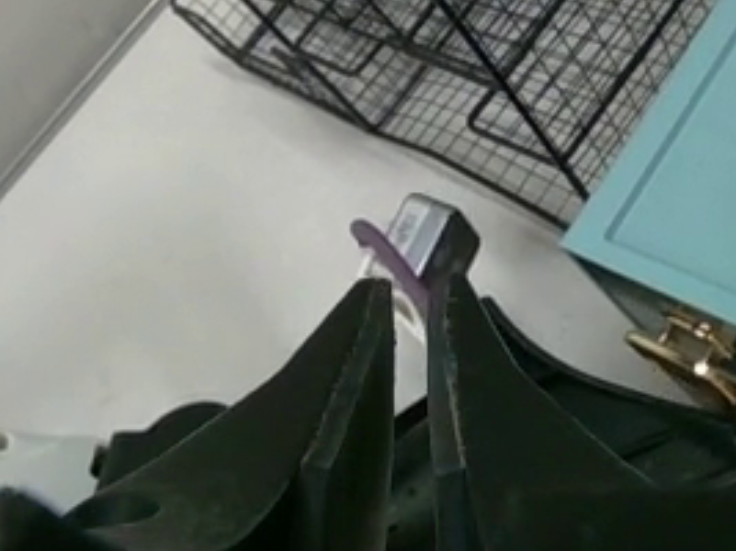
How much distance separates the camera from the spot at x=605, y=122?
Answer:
About 0.559 m.
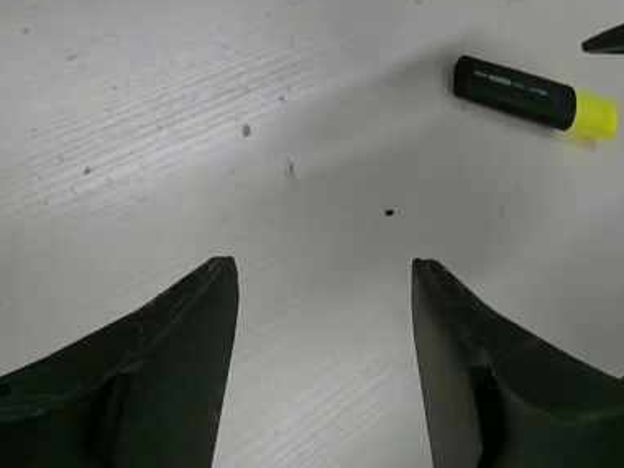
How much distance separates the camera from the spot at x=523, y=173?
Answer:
About 0.350 m.
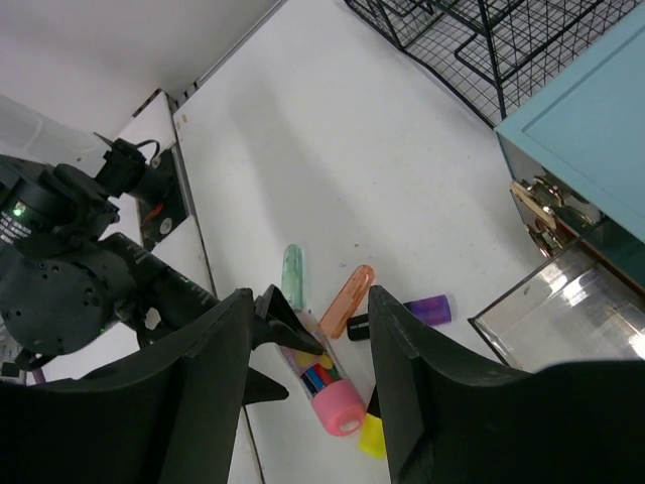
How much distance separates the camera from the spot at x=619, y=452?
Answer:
About 0.029 m.
